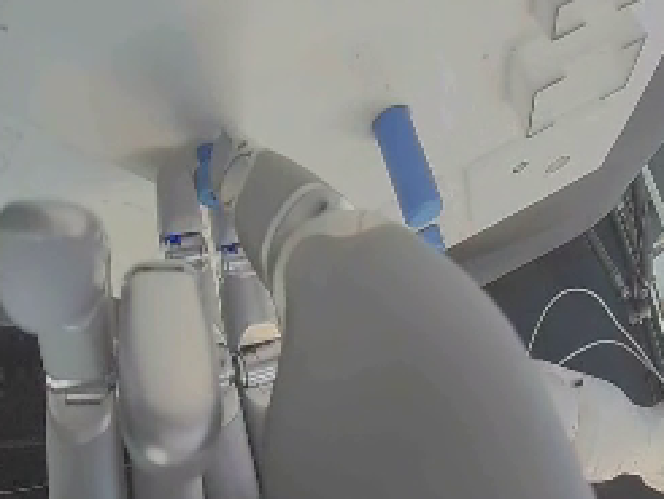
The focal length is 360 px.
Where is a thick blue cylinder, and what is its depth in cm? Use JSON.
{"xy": [398, 138], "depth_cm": 14.4}
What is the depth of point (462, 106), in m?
0.17
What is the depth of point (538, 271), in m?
0.73
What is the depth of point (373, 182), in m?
0.21
